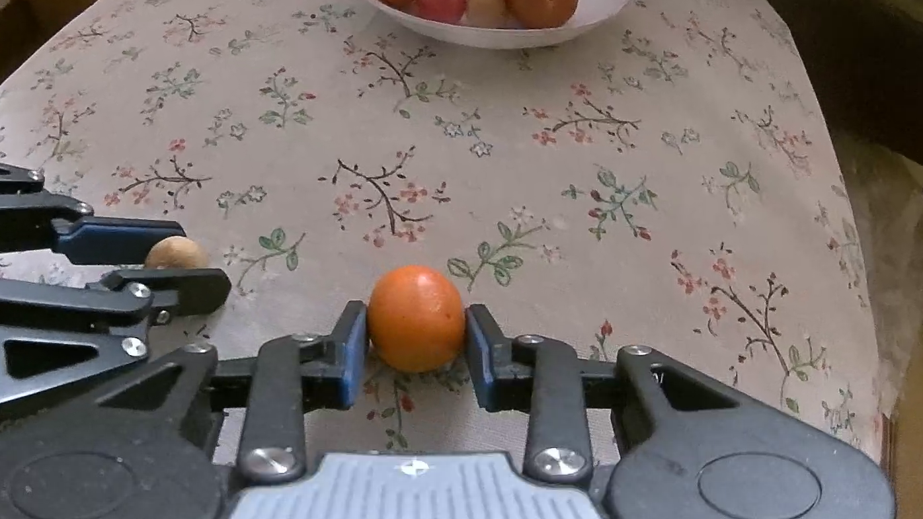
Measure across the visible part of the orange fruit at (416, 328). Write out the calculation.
Physical span: about 3.1 cm
Endpoints: (416, 265), (416, 373)
Span in the image = 373 - 265 = 108 px
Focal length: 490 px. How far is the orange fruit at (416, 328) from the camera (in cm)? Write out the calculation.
Distance = focal length * physical span / span in the image = 490 * 3.1 / 108 = 14.1 cm
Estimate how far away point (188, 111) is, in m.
0.259
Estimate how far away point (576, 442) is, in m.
0.061
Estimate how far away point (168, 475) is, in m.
0.049
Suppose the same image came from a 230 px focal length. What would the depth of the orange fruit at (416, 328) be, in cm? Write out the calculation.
Distance = focal length * physical span / span in the image = 230 * 3.1 / 108 = 6.6 cm
